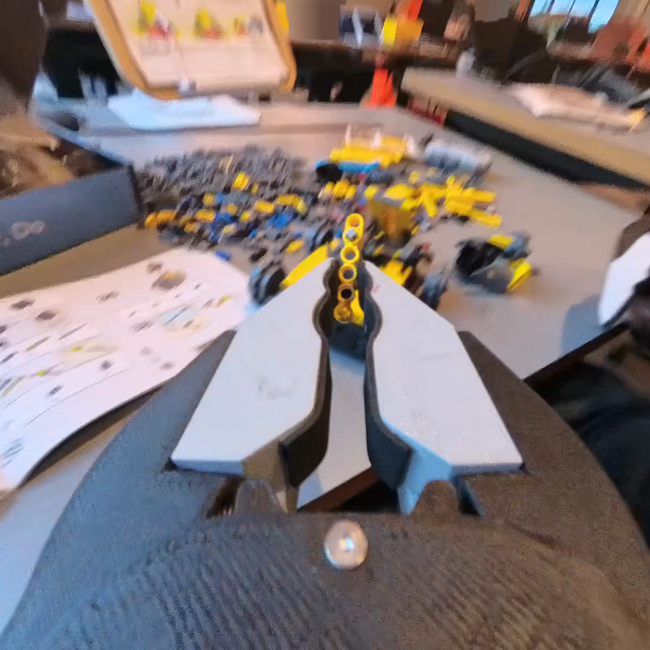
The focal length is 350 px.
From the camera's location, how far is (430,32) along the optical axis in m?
3.35

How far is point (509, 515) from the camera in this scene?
5.7cm

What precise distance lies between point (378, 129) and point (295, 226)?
45.8 centimetres

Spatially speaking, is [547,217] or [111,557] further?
[547,217]

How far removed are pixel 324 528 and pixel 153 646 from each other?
0.90 inches

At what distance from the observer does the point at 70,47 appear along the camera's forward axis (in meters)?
1.52

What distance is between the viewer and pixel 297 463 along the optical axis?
0.244ft

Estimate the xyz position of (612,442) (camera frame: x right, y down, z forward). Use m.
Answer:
(0.198, 0.079, 0.235)

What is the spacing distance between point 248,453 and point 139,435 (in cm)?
2.2

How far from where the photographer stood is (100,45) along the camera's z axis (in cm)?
150.9

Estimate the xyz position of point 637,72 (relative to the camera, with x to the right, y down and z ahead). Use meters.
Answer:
(2.720, -2.200, 2.702)

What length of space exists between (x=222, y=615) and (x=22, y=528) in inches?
7.02

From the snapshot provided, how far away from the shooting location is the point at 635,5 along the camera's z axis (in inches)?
167.70

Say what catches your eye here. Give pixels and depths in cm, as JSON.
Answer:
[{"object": "open instruction booklet", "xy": [64, 336], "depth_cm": 23.2}]

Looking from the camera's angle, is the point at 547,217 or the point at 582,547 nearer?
the point at 582,547

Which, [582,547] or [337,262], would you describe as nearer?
[582,547]

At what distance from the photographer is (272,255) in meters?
0.34

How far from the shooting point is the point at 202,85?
1.620 ft
